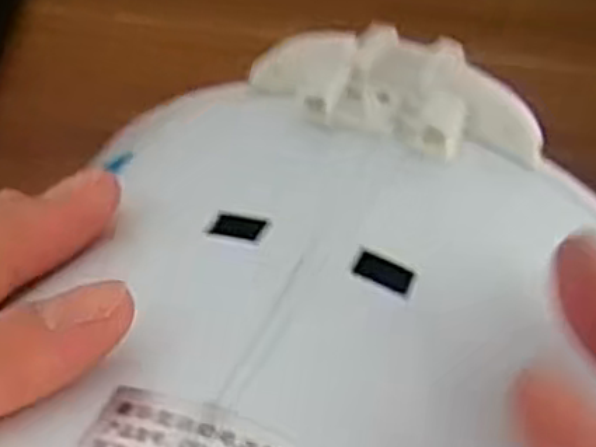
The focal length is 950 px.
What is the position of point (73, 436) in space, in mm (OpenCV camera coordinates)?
(-35, 34, 148)

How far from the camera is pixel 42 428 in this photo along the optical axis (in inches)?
5.92

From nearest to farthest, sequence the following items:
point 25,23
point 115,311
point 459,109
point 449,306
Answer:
point 115,311, point 449,306, point 459,109, point 25,23

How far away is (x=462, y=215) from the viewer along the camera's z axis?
199 millimetres

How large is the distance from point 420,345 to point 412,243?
0.085 feet

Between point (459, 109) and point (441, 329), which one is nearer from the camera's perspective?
point (441, 329)

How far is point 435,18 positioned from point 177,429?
0.422 m

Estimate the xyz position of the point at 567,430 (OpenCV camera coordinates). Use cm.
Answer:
(4.0, 3.1, 13.9)

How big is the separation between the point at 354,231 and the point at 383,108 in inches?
1.49

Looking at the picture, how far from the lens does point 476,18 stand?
52.8 cm

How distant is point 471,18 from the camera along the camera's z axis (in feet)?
1.730

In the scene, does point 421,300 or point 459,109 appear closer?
point 421,300

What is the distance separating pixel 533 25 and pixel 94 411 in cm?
42.3

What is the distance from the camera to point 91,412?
0.152m

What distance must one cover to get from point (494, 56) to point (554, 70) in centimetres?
3.3

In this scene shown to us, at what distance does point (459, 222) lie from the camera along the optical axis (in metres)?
0.197

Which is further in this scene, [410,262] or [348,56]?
[348,56]

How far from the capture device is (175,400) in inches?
6.03

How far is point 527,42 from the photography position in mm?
517

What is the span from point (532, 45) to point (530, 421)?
1.329 feet

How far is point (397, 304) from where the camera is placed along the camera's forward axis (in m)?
0.177

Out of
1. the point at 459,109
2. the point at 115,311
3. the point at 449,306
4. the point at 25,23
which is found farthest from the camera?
the point at 25,23

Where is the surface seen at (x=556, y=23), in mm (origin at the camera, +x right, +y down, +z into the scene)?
(139, -107, 517)
